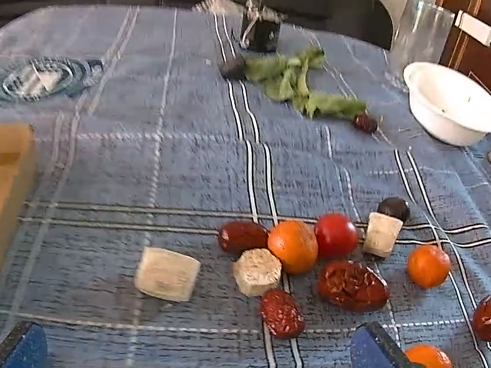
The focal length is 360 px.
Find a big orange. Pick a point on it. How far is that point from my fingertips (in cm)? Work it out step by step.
Where the fingertips would meet: pixel (198, 312), depth ≈ 13.1 cm
Big orange: pixel (290, 239), depth ≈ 20.6 cm
Ahead = object depth − fingertip depth = 20.6 − 13.1 = 7.5 cm
Right of the fingertips ≈ 5.3 cm
Down from the fingertips ≈ -2.2 cm
Straight-line distance = √(ahead² + right² + down²) = √(7.5² + 5.3² + (-2.2)²) = 9.4 cm
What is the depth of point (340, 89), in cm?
42.8
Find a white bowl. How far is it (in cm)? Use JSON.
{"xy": [454, 107], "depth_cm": 39.8}
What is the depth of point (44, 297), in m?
0.189
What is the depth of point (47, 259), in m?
0.208
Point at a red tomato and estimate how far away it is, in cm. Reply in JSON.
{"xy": [336, 234], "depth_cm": 21.9}
